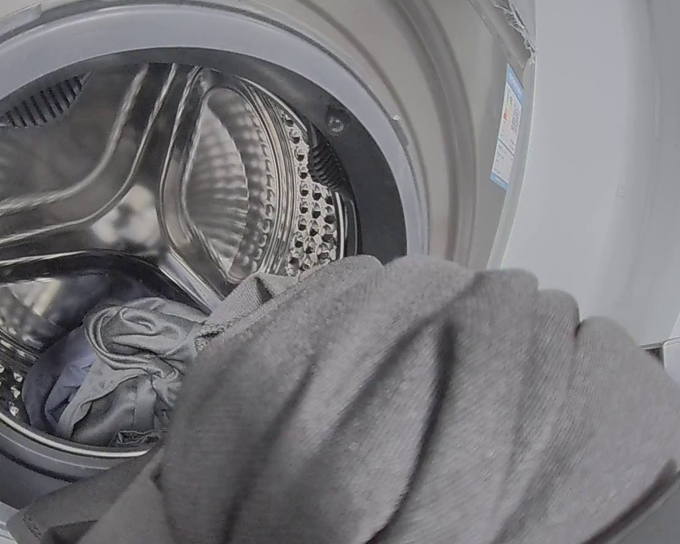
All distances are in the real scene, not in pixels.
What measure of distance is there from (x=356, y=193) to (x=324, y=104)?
0.084 m

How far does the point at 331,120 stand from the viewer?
0.531 feet

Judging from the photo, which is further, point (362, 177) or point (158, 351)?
point (158, 351)

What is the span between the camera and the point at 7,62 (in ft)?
0.147

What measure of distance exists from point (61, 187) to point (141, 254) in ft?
0.435

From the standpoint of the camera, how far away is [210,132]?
14.91 inches

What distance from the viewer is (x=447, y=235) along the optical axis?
0.871ft

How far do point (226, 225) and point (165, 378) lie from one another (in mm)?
247

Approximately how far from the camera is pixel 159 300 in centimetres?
31.1

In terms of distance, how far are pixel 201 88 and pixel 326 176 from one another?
0.882ft

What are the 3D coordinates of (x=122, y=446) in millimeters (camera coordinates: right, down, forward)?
(-177, 163, 223)

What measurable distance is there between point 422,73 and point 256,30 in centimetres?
12.2

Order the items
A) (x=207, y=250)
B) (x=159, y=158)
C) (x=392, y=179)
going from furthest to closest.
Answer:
1. (x=207, y=250)
2. (x=159, y=158)
3. (x=392, y=179)

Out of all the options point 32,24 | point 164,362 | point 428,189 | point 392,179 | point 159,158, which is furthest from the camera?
point 159,158

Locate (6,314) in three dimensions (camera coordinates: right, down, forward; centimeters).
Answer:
(-40.3, 7.7, 26.0)

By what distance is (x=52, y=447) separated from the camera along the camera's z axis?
16.2cm

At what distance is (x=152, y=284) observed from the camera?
380 mm

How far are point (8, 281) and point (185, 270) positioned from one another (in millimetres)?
236

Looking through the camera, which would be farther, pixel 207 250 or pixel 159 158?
pixel 207 250

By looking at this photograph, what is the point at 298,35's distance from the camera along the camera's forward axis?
0.110m

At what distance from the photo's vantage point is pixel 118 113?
279mm

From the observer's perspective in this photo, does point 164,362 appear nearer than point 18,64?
No

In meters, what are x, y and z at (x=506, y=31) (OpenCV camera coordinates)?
(0.170, -0.210, 0.234)
